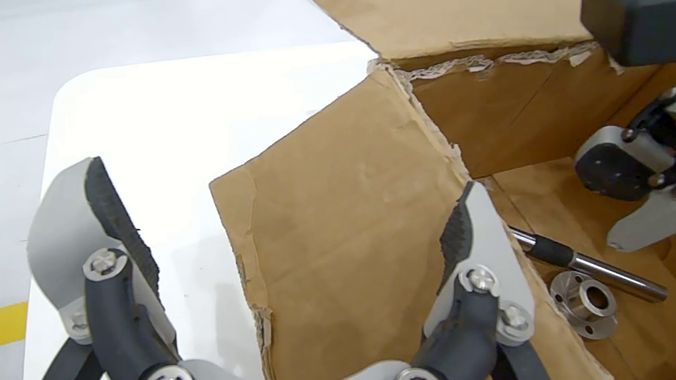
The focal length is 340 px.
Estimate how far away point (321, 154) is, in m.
0.156
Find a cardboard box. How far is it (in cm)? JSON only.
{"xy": [489, 77], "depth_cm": 21.1}
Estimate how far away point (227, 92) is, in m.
0.384
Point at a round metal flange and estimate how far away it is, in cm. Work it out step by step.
Pixel: (586, 302)
Edges: (562, 272), (612, 334)
Apparent size = √((612 − 562)² + (334 − 272)²) = 80 px
Physical size ≈ 5.7 cm
Distance = focal length × physical size ÷ apparent size = 340 × 5.7 ÷ 80 = 24.2 cm
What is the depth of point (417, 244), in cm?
12.3
